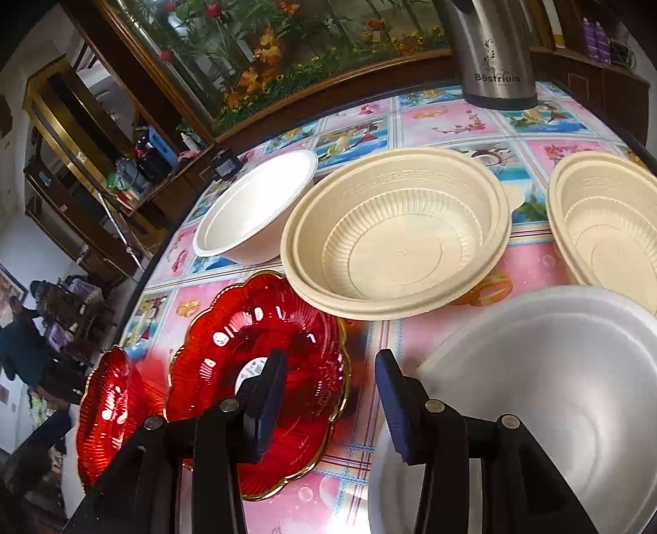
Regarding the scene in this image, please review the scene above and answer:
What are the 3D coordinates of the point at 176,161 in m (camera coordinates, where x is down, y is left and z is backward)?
(-0.685, 0.956, -1.372)

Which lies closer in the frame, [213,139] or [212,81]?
[212,81]

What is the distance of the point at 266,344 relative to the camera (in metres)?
0.192

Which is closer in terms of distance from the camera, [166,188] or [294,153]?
[294,153]

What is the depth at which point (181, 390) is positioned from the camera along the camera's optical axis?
0.177 meters

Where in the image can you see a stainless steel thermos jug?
(496, 51)

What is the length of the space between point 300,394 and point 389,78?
1160 mm

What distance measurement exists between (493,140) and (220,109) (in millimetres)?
1442

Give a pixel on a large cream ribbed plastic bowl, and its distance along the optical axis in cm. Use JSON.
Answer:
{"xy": [398, 235], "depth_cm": 20.0}

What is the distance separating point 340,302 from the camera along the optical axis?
0.407ft

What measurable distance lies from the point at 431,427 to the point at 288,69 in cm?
135.9

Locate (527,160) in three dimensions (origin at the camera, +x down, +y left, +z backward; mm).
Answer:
(-109, -193, -187)

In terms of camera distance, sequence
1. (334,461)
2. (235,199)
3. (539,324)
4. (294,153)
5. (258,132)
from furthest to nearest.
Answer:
1. (258,132)
2. (235,199)
3. (294,153)
4. (334,461)
5. (539,324)

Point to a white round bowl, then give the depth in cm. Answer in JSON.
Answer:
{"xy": [257, 210], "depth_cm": 30.4}

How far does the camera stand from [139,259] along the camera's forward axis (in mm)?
1821

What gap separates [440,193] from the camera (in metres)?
0.184

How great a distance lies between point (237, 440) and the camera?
6.4 cm

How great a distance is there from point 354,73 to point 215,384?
3.858 feet

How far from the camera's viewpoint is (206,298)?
27.1 cm

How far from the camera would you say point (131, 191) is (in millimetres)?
1443
